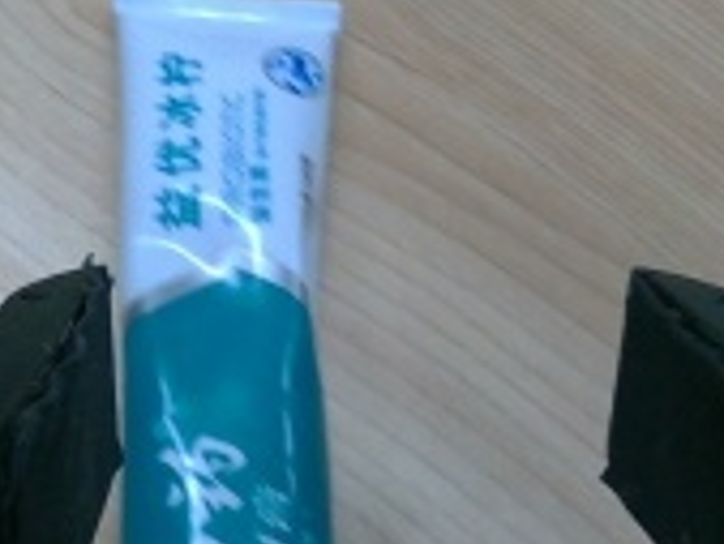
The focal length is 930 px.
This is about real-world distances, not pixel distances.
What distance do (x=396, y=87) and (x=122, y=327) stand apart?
8.0 cm

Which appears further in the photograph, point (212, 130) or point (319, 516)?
point (212, 130)

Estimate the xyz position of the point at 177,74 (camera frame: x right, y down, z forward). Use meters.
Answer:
(-0.034, -0.037, 0.171)

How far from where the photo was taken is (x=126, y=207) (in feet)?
0.52

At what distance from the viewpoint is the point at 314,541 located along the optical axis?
0.458 ft

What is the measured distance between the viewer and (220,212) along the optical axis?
0.16 m

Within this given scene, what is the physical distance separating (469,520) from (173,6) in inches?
4.40

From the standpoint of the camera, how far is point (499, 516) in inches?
6.50

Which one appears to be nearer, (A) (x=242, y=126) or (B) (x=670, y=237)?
(A) (x=242, y=126)

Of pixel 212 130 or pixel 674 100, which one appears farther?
pixel 674 100

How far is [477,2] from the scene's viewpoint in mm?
209

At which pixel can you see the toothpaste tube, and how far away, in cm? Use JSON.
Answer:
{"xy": [224, 404], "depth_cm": 14.1}

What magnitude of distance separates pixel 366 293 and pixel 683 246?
0.218 feet

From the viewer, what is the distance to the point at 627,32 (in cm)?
21.3

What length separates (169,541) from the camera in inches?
5.19

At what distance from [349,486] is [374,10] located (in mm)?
102

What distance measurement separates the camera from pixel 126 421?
0.471 feet

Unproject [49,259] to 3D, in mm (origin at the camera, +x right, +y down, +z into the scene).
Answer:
(-58, -2, 168)
